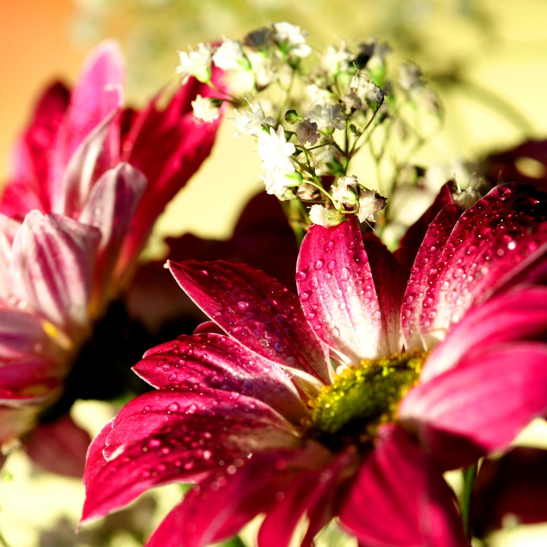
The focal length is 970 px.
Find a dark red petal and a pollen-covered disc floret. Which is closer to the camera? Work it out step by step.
Dark red petal: at (166, 155), depth: about 14.5 cm
Pollen-covered disc floret: at (365, 395), depth: about 11.8 cm
Depths: 11.8 < 14.5
Closer: pollen-covered disc floret
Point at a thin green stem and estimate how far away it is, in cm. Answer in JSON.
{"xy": [468, 498], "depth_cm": 12.0}
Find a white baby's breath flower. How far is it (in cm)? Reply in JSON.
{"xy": [275, 150], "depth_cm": 11.0}
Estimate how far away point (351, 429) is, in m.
0.115
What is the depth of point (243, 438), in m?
0.111
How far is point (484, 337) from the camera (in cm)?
9.7
